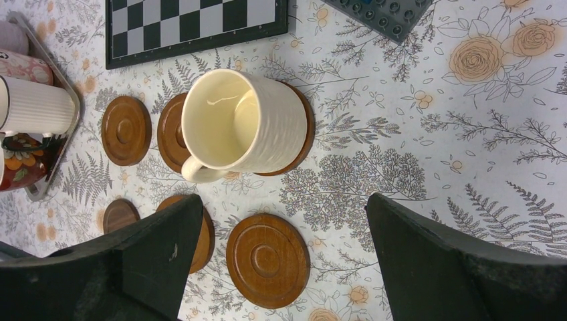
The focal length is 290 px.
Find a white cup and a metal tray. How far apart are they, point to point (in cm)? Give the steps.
White cup: at (243, 115), depth ≈ 33.0 cm
Metal tray: at (36, 190), depth ≈ 57.8 cm
Offset across the image ≈ 46.9 cm
Depth offset = 57.8 - 33.0 = 24.8 cm
Distance = sqrt(offset across the image^2 + depth offset^2) = sqrt(46.9^2 + 24.8^2) = 53.1 cm
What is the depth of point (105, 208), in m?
0.49
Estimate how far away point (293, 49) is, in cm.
32.6
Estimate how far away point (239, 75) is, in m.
0.24
